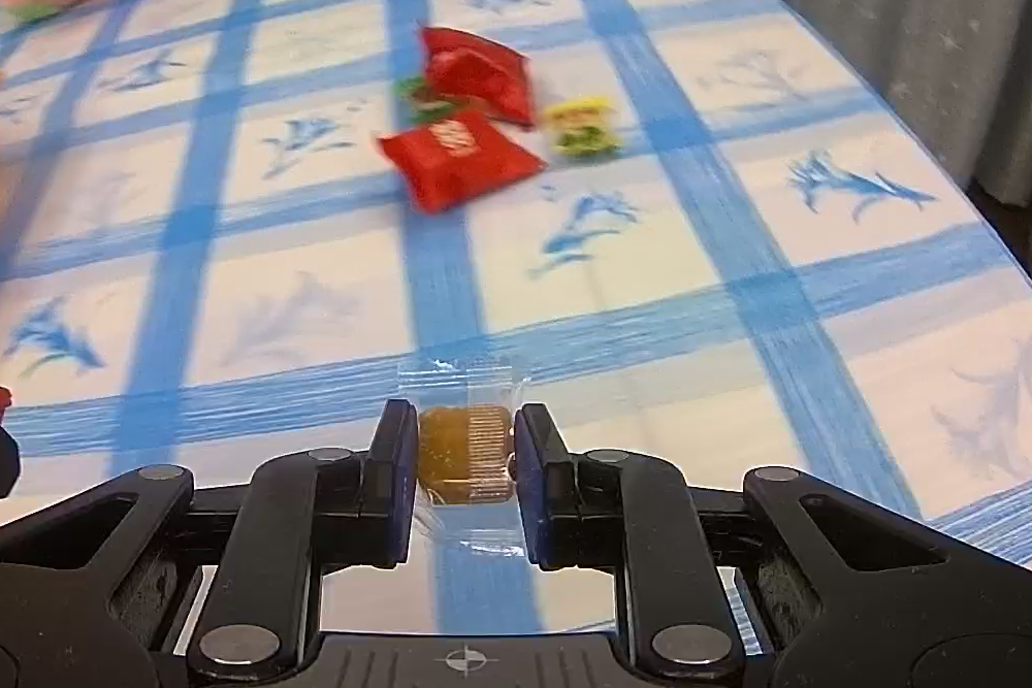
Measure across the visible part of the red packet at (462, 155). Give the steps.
Actual size ≈ 3.5 cm
Opposite edges: (447, 117), (478, 195)
Size in pixels = √((478 - 447)² + (195 - 117)²) = 84 px
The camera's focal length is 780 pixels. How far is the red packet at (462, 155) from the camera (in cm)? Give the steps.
Depth = focal length · actual size / size in pixels = 780 · 3.5 / 84 = 32.5 cm
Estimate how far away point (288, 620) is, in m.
0.060
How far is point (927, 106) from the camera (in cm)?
105.9
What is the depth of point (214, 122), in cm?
41.3
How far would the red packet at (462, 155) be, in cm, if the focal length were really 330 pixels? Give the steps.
Depth = focal length · actual size / size in pixels = 330 · 3.5 / 84 = 13.8 cm
